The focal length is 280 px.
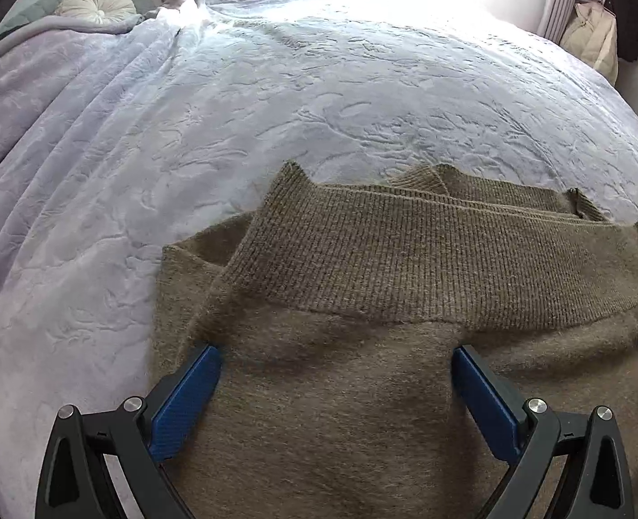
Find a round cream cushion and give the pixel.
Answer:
(96, 5)

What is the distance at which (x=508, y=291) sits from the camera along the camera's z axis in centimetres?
11.0

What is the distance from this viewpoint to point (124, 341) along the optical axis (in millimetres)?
121

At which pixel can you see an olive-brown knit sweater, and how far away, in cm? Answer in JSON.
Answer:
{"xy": [376, 386], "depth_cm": 9.6}

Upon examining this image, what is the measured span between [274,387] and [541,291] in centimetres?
13.7

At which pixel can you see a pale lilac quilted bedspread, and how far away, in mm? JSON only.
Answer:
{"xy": [331, 85], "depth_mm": 235}

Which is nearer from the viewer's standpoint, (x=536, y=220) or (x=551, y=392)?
(x=551, y=392)

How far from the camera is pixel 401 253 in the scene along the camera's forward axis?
0.124m

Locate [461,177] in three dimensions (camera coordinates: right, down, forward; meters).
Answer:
(0.091, -0.054, 0.157)

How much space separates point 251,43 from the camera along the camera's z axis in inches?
14.32

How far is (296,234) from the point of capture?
13.0 cm

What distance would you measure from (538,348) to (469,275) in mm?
52

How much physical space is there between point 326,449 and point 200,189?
17.2 centimetres

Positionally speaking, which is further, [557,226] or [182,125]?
[182,125]

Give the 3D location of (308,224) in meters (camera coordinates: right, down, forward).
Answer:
(-0.005, -0.017, 0.134)

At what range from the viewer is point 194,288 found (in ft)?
0.422

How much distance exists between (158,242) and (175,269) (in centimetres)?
3.4

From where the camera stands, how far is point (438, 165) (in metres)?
0.158

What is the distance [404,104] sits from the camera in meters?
0.205
